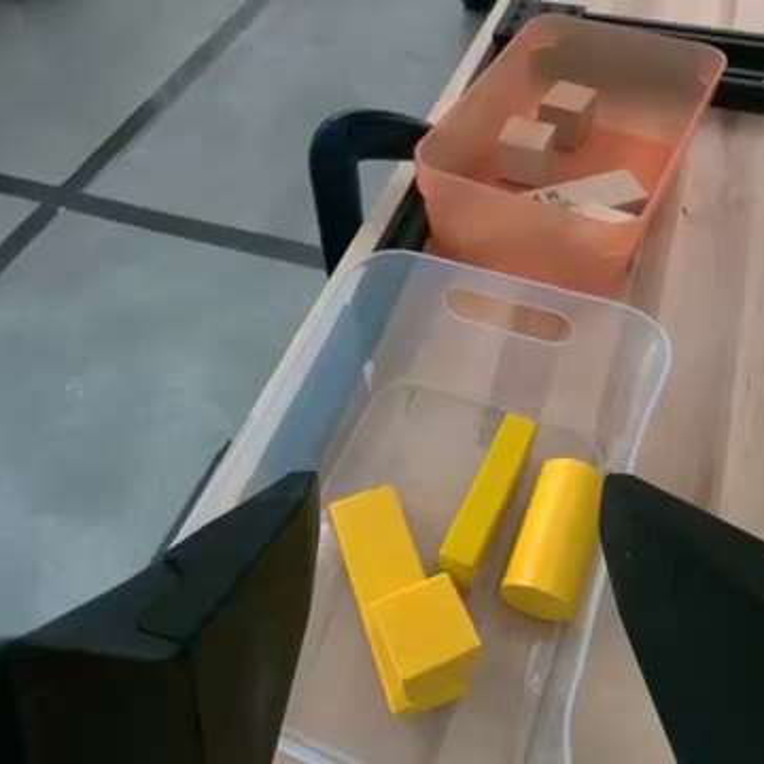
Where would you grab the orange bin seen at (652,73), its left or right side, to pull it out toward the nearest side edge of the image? Right
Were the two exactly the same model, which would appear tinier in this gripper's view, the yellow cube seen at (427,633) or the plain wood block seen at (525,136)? The plain wood block
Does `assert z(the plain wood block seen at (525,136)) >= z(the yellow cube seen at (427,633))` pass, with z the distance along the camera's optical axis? Yes
